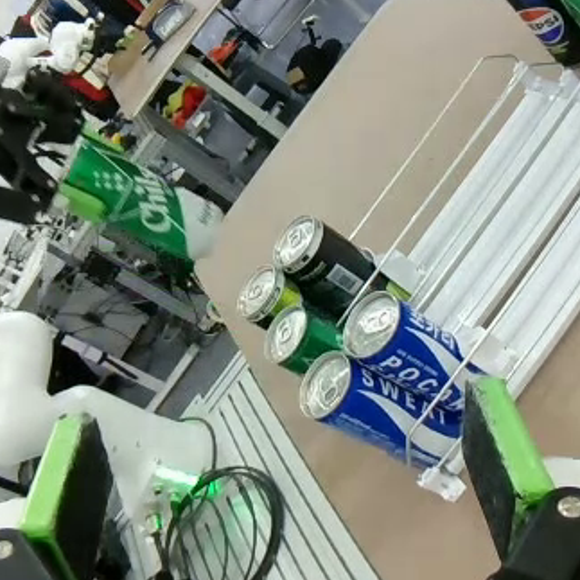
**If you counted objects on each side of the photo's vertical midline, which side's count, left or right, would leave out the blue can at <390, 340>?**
Left.

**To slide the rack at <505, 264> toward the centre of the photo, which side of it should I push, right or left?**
Right.

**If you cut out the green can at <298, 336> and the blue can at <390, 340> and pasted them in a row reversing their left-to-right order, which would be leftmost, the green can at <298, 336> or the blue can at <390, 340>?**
The blue can.

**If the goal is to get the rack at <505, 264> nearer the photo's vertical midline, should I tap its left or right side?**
Right.

